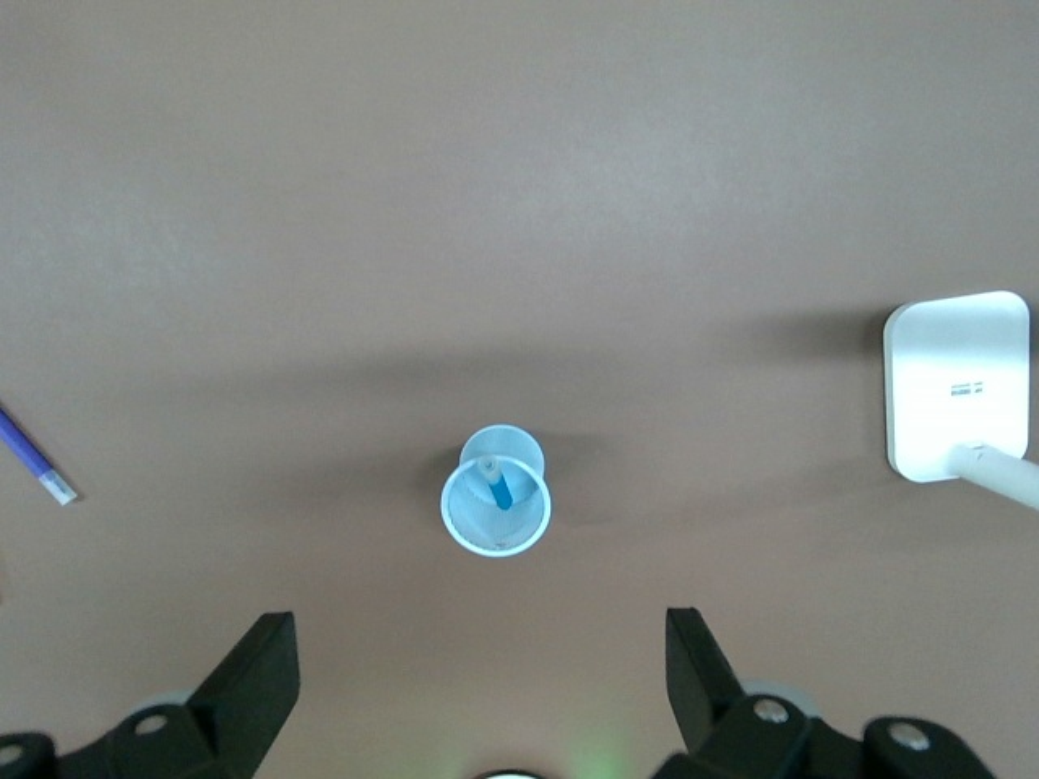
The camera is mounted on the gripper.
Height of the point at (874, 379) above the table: 0 mm.
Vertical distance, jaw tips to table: 431 mm.
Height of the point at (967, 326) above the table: 16 mm.
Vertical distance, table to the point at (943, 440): 20 mm.
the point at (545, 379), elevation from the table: 0 mm.
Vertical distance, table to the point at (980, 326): 16 mm.
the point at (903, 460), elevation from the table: 16 mm.
